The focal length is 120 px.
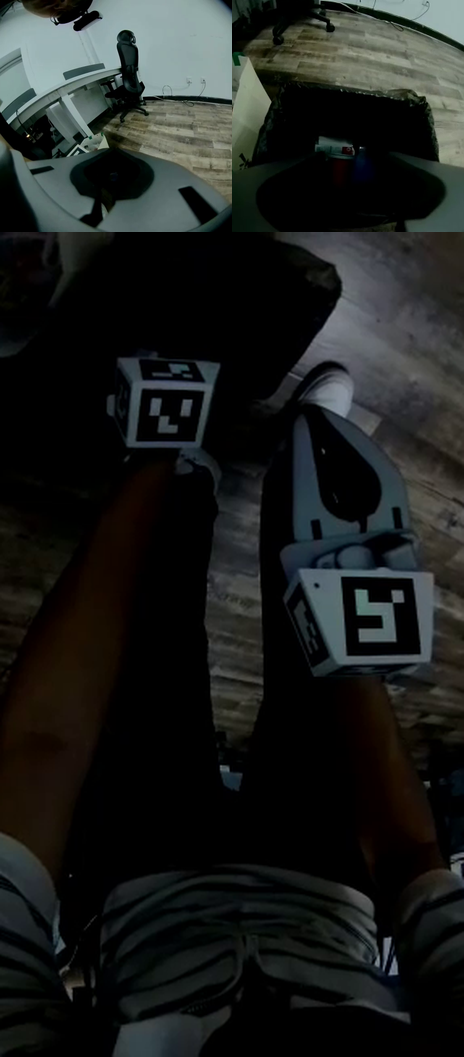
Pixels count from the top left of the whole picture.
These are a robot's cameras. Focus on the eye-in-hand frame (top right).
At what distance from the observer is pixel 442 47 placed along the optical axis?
99.1cm

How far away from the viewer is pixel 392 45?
775 mm

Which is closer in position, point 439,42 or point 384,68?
point 384,68

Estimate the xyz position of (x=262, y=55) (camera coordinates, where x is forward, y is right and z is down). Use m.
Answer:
(0.550, -0.528, -0.346)

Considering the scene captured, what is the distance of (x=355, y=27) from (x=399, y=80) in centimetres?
64.3

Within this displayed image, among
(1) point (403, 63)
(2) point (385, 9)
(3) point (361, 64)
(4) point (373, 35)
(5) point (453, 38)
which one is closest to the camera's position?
(3) point (361, 64)

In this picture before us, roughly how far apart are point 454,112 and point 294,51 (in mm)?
1090

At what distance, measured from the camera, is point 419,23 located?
96.4 cm

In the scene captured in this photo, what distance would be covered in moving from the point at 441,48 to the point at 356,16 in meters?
1.065

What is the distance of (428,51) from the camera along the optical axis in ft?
2.834

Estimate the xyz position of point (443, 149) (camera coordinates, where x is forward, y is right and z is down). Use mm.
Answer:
(481, 474, 188)

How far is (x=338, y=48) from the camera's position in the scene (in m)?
0.658

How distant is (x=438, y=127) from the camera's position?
0.529 meters

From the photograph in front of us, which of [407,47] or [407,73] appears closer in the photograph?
[407,73]

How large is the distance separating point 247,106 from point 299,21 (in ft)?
3.318

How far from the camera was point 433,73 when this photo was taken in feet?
2.347

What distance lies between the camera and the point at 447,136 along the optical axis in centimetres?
51.4

